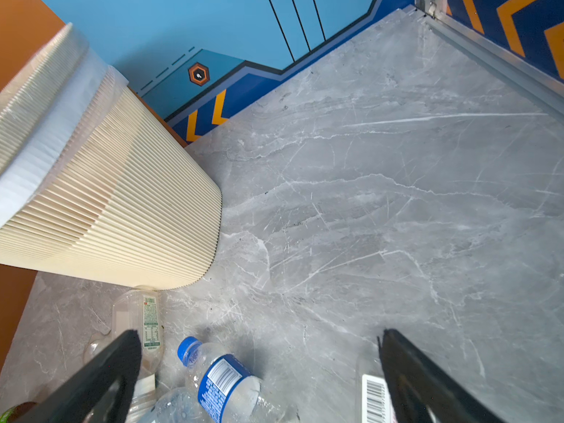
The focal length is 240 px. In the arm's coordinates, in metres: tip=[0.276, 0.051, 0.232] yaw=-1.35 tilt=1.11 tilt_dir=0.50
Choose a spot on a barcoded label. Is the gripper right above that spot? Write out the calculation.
Barcoded label: pixel (377, 411)
Where the gripper would land: (360, 359)
Error right in the picture: about 0.014 m
Error up in the picture: about -0.035 m
Picture right, in the arm's axes = (cos(yaw), sin(yaw)) = (cos(-1.35), sin(-1.35)) = (0.219, -0.976)
Picture up, in the arm's axes = (-sin(yaw), cos(yaw)) = (0.976, 0.219)
Move = error right * picture right + error up * picture up = 0.014 * (0.219, -0.976) + (-0.035) * (0.976, 0.219) = (-0.031, -0.021) m
Goal = tip + move = (0.276, 0.051) + (-0.031, -0.021) = (0.245, 0.030) m
Length of the move = sqrt((-0.031)^2 + (-0.021)^2) = 0.037 m
Lined up (within 0.02 m)? 0.037 >= 0.02, so no
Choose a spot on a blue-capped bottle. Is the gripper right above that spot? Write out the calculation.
Blue-capped bottle: pixel (227, 389)
Where the gripper would land: (360, 359)
Error right in the picture: about -0.127 m
Error up in the picture: about -0.024 m
Picture right, in the arm's axes = (cos(yaw), sin(yaw)) = (cos(-1.35), sin(-1.35)) = (0.219, -0.976)
Picture up, in the arm's axes = (-sin(yaw), cos(yaw)) = (0.976, 0.219)
Move = error right * picture right + error up * picture up = -0.127 * (0.219, -0.976) + (-0.024) * (0.976, 0.219) = (-0.051, 0.119) m
Goal = tip + move = (0.276, 0.051) + (-0.051, 0.119) = (0.225, 0.170) m
Length of the move = sqrt((-0.051)^2 + 0.119^2) = 0.129 m
Lined up (within 0.02 m)? 0.129 >= 0.02, so no
